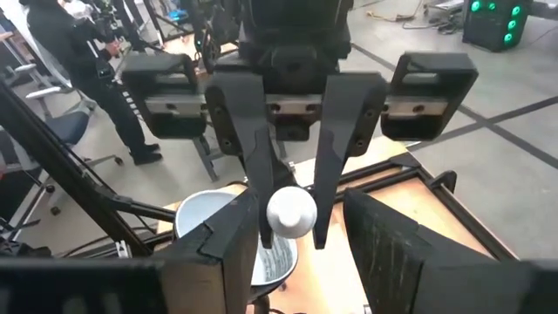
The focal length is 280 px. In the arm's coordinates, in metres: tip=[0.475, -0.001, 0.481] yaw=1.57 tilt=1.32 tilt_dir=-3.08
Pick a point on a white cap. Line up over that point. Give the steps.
White cap: at (290, 212)
Spot straight below the gripper: (304, 205)
Offset right in the image ≈ -0.006 m
Offset up in the image ≈ -0.003 m
Image right, in the arm's axes = (cos(yaw), sin(yaw)) = (cos(1.57), sin(1.57)) = (0.001, 1.000)
Image up, in the arm's axes = (-sin(yaw), cos(yaw)) = (-1.000, 0.001)
Move = offset right × image right + offset up × image up = -0.006 × (0.001, 1.000) + (-0.003) × (-1.000, 0.001) = (0.003, -0.006) m
New position = tip + move = (0.475, -0.001) + (0.003, -0.006) = (0.478, -0.007) m
Length of the move = √(0.003² + (-0.006)²) = 0.007 m
Lined up before the move (within 0.02 m)? 0.007 < 0.02, so yes
